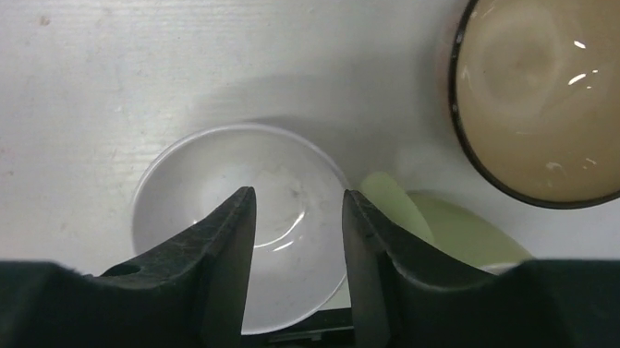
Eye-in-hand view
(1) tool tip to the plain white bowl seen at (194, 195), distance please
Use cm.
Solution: 10.2
